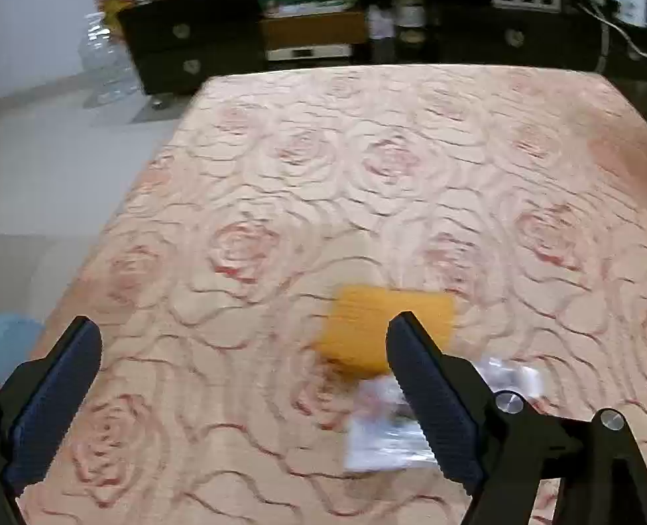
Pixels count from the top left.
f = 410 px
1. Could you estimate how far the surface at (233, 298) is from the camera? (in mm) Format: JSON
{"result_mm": 295}
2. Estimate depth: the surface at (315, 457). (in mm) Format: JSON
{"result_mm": 214}
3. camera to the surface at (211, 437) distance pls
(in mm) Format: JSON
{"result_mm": 225}
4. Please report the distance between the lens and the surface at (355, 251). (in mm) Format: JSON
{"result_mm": 316}
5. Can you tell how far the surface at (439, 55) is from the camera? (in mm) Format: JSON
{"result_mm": 1130}
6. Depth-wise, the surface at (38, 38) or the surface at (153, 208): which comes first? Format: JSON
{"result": "surface at (153, 208)"}
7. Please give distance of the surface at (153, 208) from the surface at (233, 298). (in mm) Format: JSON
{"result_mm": 153}
